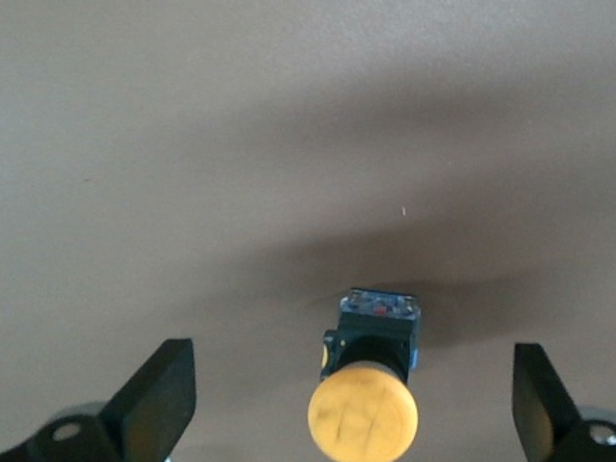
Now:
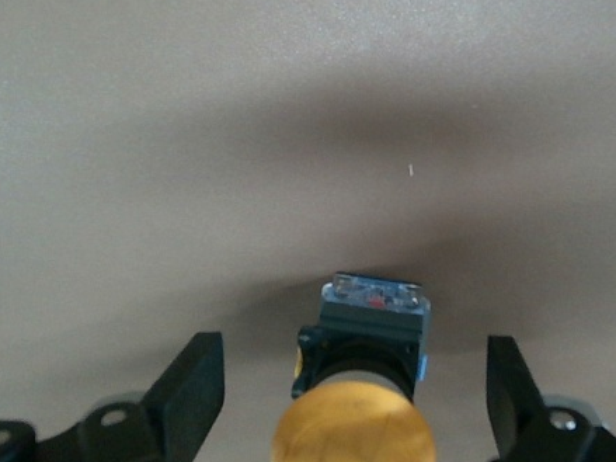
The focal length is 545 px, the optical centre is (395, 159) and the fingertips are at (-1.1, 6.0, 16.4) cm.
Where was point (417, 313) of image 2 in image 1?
[410, 319]
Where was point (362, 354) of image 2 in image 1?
[369, 349]
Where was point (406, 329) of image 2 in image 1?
[401, 331]
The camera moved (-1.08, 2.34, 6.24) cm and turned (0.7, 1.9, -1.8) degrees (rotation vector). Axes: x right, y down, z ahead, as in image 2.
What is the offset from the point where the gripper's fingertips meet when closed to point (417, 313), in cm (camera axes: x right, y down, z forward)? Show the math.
In image 1: (410, 319)
Lens distortion: small
With the camera's turn undone = (410, 319) rotated by (-0.7, -1.9, 1.8) degrees = (387, 326)
Shift in x = 387 - 417 = -30 px
Pixels from centre = 387 - 395 = -8 px
Depth = (focal length * move right - pixels from centre * move ahead) / shift = (545 * (-1.08) - (-8) * 6.24) / (-30) = (-588.6 - (-49.92)) / (-30) = -538.68 / (-30) = 18.0 cm
Right of the camera = (x - centre x) * depth / focal length = (417 - 395) * 18.0 / 545 = 0.7 cm
Down from the camera = (y - centre y) * depth / focal length = (313 - 159) * 18.0 / 545 = 5.1 cm
From the fingertips = (right, down, depth) - fingertips = (0.7, 5.1, 18.0) - (-1.1, 6.0, 16.4) = (1.8, -0.9, 1.6) cm
Would the fingertips close on that exact spot? no
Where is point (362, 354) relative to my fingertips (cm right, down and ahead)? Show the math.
In image 1: (369, 349)
Lens distortion: small, but the shift is too small to rely on once the turn is undone
Depth: about 14.8 cm
Right of the camera = (x - centre x) * depth / focal length = (362 - 395) * 14.8 / 545 = -0.9 cm
Down from the camera = (y - centre y) * depth / focal length = (354 - 159) * 14.8 / 545 = 5.3 cm
From the fingertips = (right, down, depth) - fingertips = (-0.9, 5.3, 14.8) - (-1.1, 6.0, 16.4) = (0.2, -0.7, -1.6) cm
Would the fingertips close on that exact spot? yes
